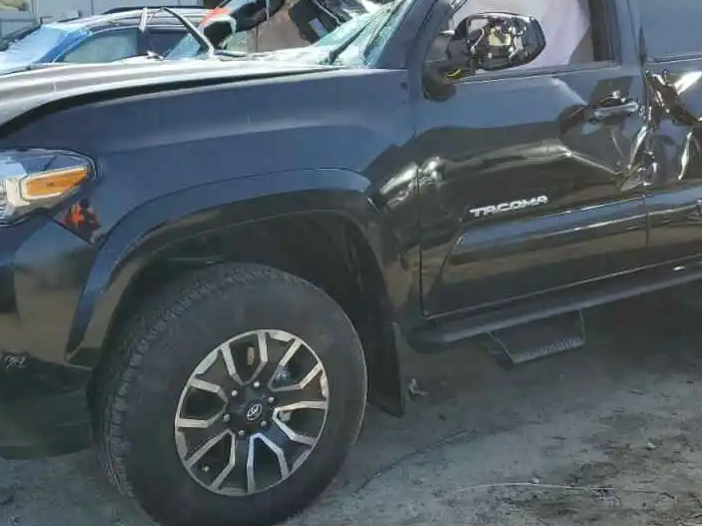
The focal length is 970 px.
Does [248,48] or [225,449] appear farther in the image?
[248,48]

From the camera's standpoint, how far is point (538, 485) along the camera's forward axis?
3.63 metres

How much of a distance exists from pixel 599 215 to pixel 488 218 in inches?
23.1

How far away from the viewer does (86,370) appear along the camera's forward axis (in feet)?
9.65

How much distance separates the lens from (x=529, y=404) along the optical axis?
4456 mm

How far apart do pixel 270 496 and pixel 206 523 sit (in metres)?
0.24

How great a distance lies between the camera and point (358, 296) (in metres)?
3.58

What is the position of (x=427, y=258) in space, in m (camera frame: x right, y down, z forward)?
(0.28, -0.02, 3.48)

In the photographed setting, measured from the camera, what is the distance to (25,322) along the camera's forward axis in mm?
2797

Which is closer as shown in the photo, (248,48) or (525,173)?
(525,173)

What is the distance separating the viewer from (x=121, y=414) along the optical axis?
2.96 m

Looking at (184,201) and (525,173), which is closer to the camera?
(184,201)

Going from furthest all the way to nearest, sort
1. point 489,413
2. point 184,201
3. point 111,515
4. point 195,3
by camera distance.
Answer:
point 195,3 → point 489,413 → point 111,515 → point 184,201

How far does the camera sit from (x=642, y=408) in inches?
172

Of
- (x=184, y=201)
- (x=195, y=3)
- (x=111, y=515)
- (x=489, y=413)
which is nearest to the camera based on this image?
(x=184, y=201)

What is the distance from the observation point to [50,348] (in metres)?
2.85

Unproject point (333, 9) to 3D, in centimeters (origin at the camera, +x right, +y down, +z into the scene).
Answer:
(-8, -116, 450)

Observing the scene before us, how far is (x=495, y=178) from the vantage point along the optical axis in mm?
3593

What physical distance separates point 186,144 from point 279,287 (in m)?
0.55

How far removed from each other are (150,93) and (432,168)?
101 centimetres

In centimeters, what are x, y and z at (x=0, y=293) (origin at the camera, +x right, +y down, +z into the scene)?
(-98, 9, 277)

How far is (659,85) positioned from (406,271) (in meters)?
1.47

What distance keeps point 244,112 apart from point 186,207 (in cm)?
38
